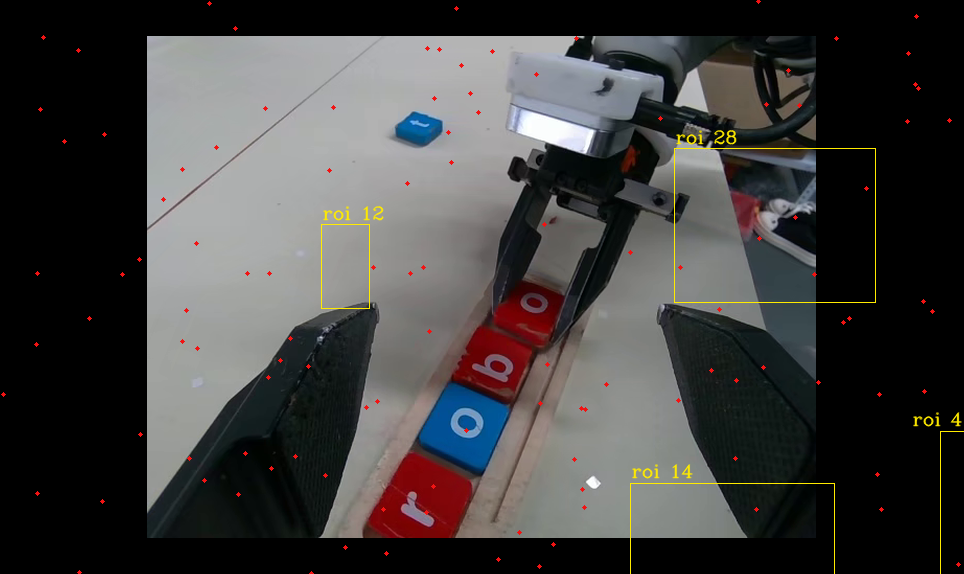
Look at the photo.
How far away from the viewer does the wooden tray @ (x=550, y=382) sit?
Roughly 20.1 centimetres
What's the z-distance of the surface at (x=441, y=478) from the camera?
Roughly 16.3 centimetres
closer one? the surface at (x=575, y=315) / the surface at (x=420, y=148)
The surface at (x=575, y=315)
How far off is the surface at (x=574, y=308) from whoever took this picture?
Roughly 20.0 centimetres
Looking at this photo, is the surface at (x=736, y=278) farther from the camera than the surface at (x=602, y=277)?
Yes
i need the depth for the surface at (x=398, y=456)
Roughly 17.3 centimetres
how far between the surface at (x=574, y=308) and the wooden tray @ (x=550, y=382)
Roughly 3.8 centimetres
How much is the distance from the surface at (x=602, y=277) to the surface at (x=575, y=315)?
Roughly 2.2 centimetres
